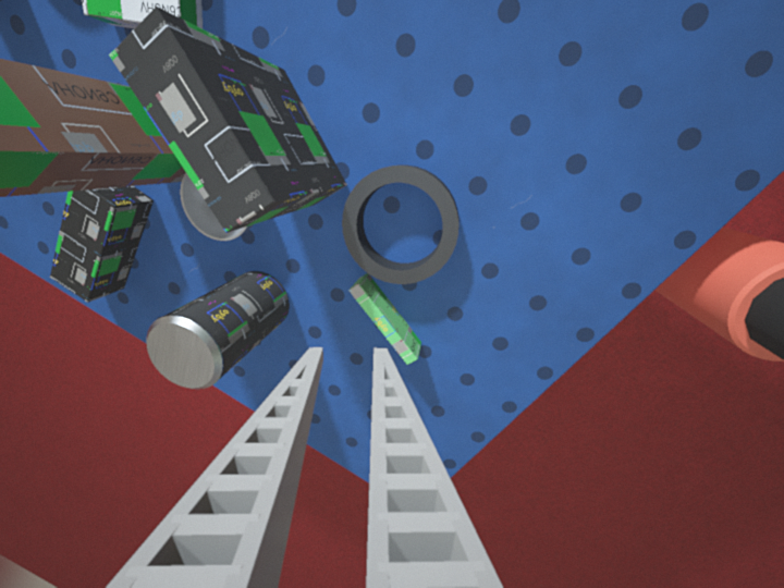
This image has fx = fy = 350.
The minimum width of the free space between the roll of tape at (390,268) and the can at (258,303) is 9.3 cm.
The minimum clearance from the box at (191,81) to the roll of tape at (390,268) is 1.1 cm.
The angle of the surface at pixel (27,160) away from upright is 0°.
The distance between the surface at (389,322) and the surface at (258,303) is 12.3 cm.
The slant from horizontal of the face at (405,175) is 0°.
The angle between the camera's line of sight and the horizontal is 66°.
